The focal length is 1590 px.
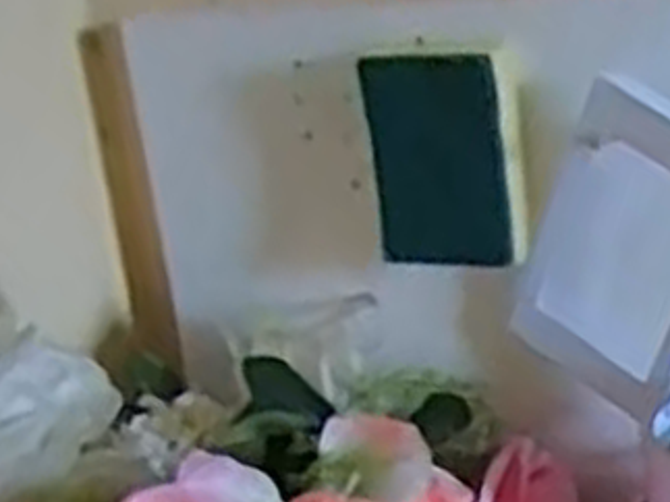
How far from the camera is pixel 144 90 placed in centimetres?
87.1

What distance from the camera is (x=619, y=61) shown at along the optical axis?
705 mm

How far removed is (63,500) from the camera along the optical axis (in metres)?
0.671

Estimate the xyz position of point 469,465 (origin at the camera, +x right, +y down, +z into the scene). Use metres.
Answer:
(0.060, 0.097, 0.711)

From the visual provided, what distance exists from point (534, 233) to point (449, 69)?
0.089 meters

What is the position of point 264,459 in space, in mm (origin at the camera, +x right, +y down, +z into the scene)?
(-32, 95, 733)

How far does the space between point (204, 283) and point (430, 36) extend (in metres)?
0.219

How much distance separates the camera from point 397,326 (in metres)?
0.824

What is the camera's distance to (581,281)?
75.4 centimetres

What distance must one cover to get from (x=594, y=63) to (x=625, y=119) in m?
0.045

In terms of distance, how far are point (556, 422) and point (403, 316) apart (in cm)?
10.1

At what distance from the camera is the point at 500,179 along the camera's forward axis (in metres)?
0.729

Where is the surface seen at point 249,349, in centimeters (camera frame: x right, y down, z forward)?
(-4.1, 4.8, 79.0)

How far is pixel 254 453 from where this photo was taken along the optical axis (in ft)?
2.396

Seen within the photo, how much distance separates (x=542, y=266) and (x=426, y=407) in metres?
0.090

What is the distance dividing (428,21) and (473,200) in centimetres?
8.8

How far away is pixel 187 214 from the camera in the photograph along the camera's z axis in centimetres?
88.8

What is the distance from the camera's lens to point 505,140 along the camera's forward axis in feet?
2.376
